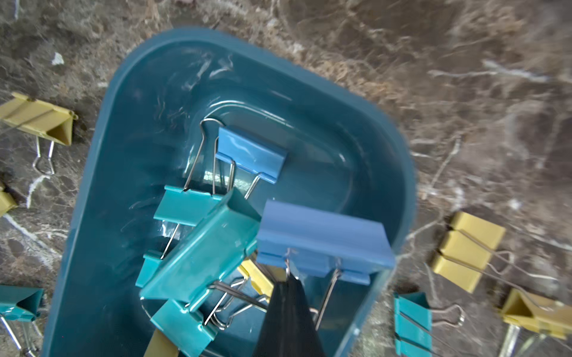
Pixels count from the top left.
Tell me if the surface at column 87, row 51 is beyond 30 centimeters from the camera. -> no
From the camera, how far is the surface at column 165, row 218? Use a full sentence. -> The surface at column 165, row 218 has a depth from the camera of 14.5 centimeters.
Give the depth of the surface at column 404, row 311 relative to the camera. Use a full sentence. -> The photo places the surface at column 404, row 311 at a depth of 16.5 centimeters.
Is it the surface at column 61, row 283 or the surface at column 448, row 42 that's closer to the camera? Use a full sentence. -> Comparing the surface at column 61, row 283 and the surface at column 448, row 42, the smaller distance from the camera belongs to the surface at column 61, row 283.
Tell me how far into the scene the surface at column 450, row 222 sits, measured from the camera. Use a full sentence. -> The surface at column 450, row 222 lies at roughly 16.3 centimeters from the camera.
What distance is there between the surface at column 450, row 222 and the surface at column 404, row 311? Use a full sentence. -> Taking depth into account, the surface at column 450, row 222 and the surface at column 404, row 311 are 7.8 centimeters apart.
